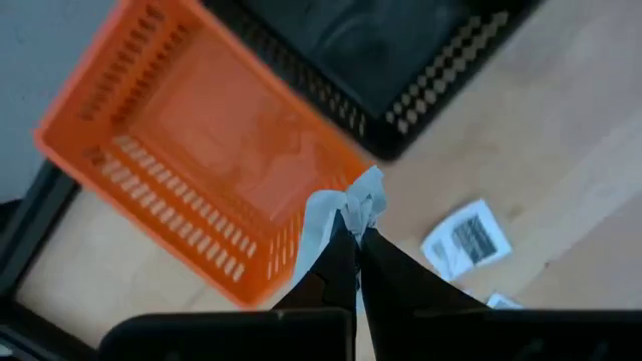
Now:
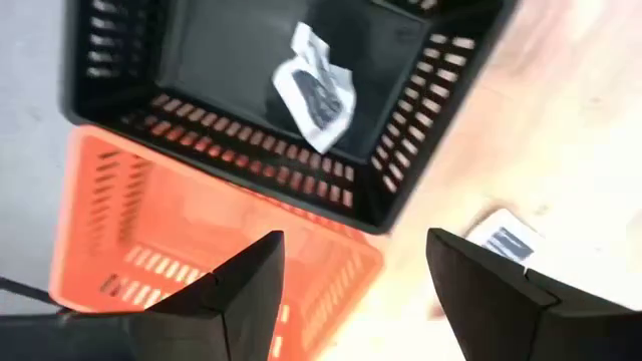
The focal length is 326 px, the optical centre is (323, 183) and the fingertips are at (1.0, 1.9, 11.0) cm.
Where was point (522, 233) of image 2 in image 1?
[491, 229]
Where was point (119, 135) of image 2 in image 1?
out of view
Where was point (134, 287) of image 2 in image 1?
[116, 165]
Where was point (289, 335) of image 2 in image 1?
[252, 266]
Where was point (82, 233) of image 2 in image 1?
[88, 90]
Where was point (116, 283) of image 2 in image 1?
[100, 154]
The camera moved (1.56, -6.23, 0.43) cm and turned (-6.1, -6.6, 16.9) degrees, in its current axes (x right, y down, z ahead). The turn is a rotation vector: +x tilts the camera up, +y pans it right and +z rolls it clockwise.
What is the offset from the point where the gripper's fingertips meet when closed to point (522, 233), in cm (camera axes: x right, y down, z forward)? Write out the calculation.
Match in image 1: (491, 229)
Lens distortion: small
Corrected for the turn = (491, 229) rotated by (6.1, 6.6, -16.9) degrees = (543, 137)
Shift in y = 137 - 233 = -96 px
Pixels from centre = 137 - 183 = -46 px
Depth = (focal length * move down - pixels from centre * move ahead) / shift = (326 * (-6.23) - (-46) * 0.43) / (-96) = (-2030.98 - (-19.78)) / (-96) = -2011.2 / (-96) = 20.9 cm
Right of the camera: about 12.9 cm
Down from the camera: about 3.3 cm
Offset = (right, down, depth) - fingertips = (12.9, 3.3, 20.9) - (1.0, 1.9, 11.0) = (11.9, 1.4, 9.9) cm
Would closing now pinch that exact spot? no
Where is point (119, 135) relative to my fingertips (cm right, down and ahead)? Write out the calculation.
Match in image 1: out of view, so can't triangulate
Estimated depth: about 13.8 cm
Right of the camera = (x - centre x) * depth / focal length = (119 - 323) * 13.8 / 326 = -8.6 cm
Down from the camera = (y - centre y) * depth / focal length = (135 - 183) * 13.8 / 326 = -2.0 cm
Offset = (right, down, depth) - fingertips = (-8.6, -2.0, 13.8) - (1.0, 1.9, 11.0) = (-9.6, -3.9, 2.8) cm
Would closing now pinch that exact spot? no
